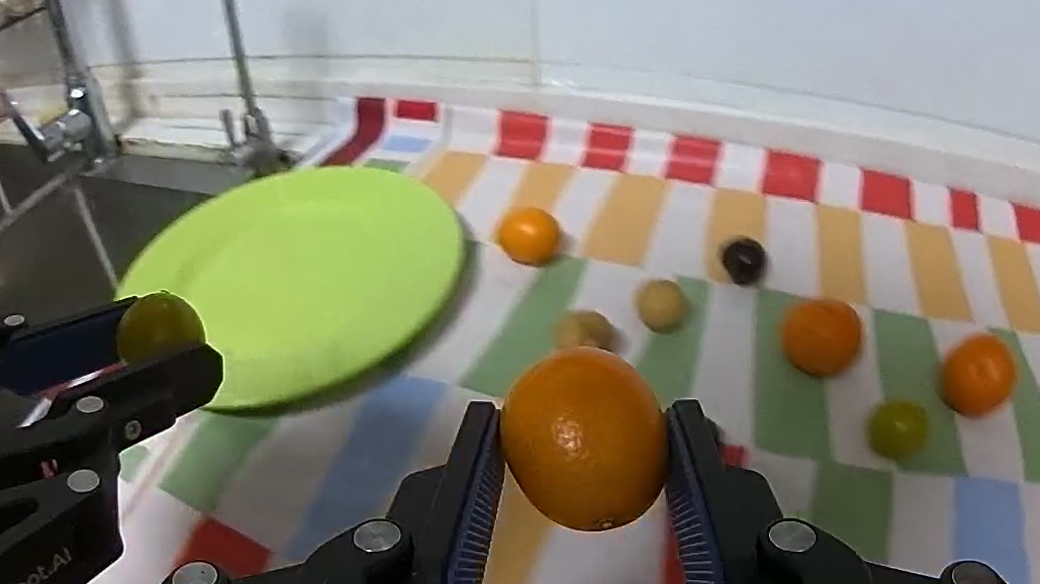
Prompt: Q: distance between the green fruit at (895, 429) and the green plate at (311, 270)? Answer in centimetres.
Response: The distance of the green fruit at (895, 429) from the green plate at (311, 270) is about 32.7cm.

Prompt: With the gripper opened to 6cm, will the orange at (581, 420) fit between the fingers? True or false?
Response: True.

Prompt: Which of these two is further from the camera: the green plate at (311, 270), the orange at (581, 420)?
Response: Between the green plate at (311, 270) and the orange at (581, 420), the greater distance from the camera belongs to the green plate.

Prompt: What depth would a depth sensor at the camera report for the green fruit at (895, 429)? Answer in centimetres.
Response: Relative to the camera, the green fruit at (895, 429) sits at a depth of 24.2cm.

